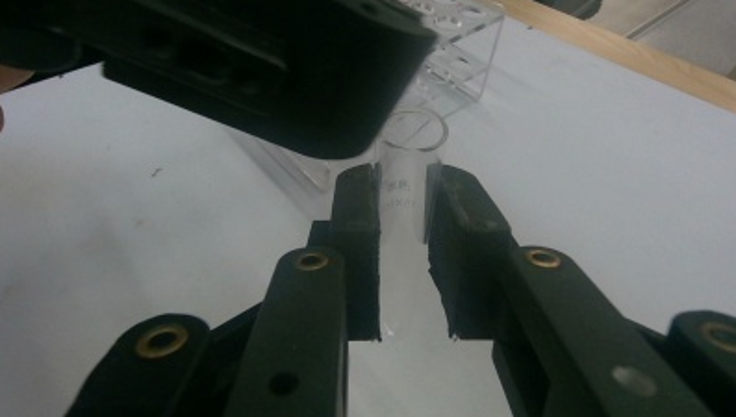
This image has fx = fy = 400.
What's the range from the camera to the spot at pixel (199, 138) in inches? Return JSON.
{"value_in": 11.1}
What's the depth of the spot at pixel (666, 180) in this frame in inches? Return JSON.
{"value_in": 10.5}
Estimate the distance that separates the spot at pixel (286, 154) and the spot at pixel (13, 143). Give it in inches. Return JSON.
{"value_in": 7.3}
